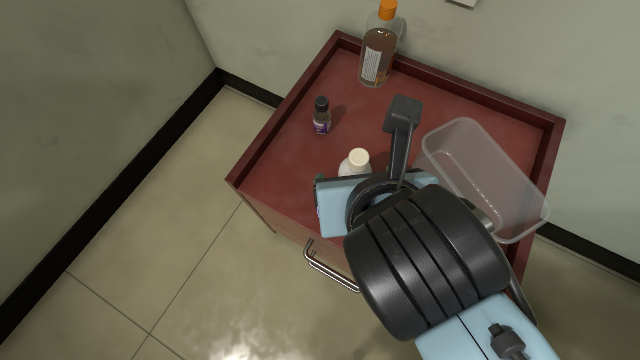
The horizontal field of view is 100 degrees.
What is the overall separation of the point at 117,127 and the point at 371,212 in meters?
0.858

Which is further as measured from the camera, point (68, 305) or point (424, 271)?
point (68, 305)

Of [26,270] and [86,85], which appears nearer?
[86,85]

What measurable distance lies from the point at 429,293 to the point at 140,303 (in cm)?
93.0

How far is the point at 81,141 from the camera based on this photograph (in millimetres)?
706

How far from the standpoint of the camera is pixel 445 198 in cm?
14.1

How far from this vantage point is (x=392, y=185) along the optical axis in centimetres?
21.7

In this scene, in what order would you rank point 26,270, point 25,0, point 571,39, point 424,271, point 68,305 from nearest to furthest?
point 424,271 < point 571,39 < point 25,0 < point 26,270 < point 68,305

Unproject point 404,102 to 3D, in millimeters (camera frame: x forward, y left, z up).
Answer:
(209, -65, 60)

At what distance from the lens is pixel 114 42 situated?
0.667m

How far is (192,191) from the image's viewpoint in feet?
3.019

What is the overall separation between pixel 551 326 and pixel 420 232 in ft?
3.079

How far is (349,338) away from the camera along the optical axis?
752 mm

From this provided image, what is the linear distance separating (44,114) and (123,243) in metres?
0.428

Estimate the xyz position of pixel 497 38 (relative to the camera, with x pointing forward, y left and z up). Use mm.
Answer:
(445, -290, 231)

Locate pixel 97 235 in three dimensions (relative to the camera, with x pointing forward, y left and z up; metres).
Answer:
(0.869, 0.711, -0.177)

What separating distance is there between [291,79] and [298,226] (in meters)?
0.532

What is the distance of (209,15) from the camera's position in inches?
30.60

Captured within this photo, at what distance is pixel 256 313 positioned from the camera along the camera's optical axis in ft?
2.556

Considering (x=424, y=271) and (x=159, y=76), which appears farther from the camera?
(x=159, y=76)

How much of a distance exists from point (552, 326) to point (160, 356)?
108.5 centimetres

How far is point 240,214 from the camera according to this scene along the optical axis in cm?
88.8

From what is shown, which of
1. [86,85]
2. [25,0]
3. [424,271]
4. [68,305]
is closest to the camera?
[424,271]
